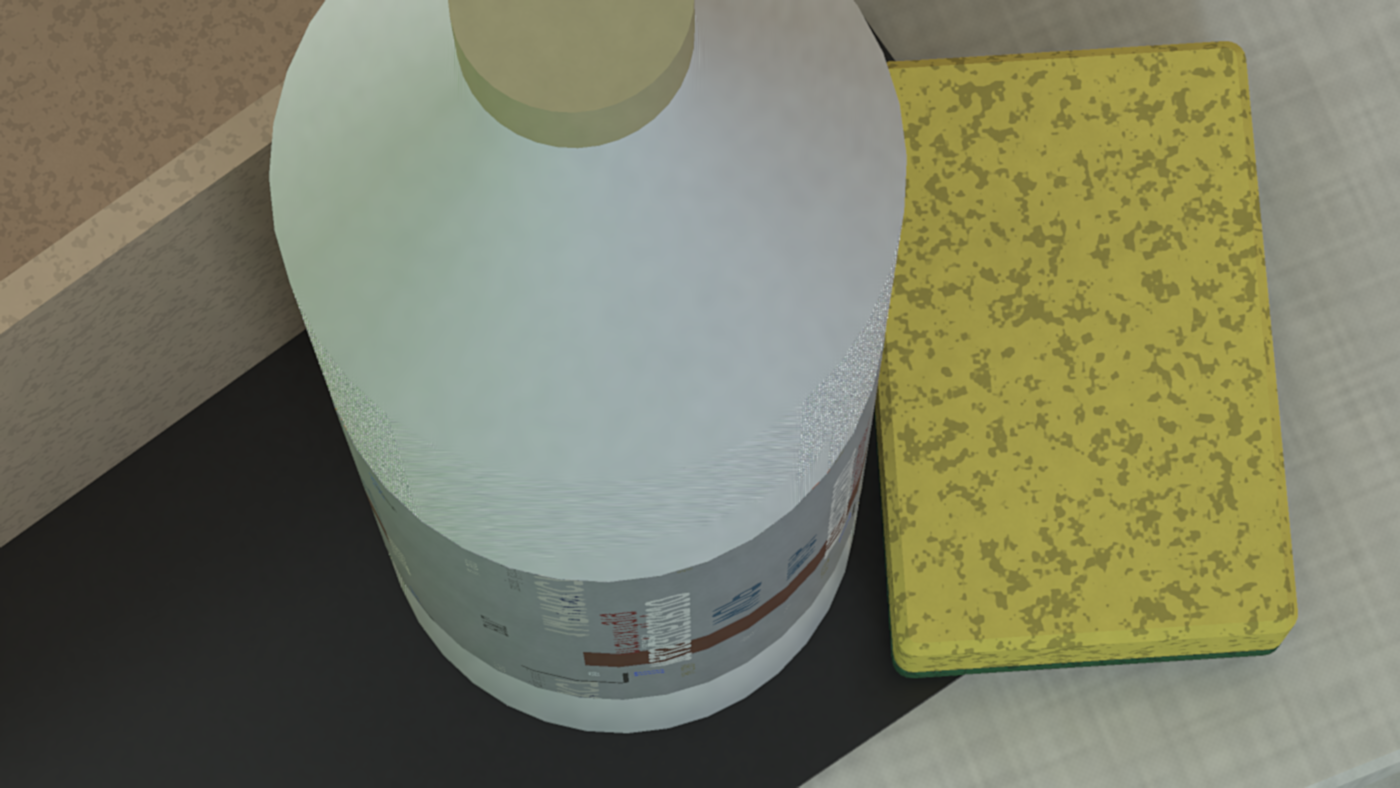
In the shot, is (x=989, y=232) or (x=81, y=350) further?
(x=989, y=232)

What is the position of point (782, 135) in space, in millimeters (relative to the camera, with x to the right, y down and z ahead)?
(11, -34, 606)

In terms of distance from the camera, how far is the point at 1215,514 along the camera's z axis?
2.743ft

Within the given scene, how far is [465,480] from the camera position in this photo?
648 millimetres

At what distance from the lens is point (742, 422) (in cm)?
62.8

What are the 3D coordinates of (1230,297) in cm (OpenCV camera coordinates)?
(9.7, -1.8, 84.5)

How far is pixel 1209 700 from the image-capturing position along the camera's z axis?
0.859m

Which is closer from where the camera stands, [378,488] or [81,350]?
[378,488]

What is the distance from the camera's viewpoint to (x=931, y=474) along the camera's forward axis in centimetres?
83.8

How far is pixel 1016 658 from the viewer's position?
0.842m

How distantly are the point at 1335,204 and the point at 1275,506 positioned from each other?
73 mm

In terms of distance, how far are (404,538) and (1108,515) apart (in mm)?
152

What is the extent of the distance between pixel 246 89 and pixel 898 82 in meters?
0.126

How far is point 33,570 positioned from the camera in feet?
2.830

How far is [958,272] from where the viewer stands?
846mm

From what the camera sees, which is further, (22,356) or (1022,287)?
(1022,287)

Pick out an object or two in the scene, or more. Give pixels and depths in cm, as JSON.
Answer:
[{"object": "bottle", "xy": [599, 324], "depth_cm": 60.5}]

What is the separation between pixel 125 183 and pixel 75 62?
0.026 m
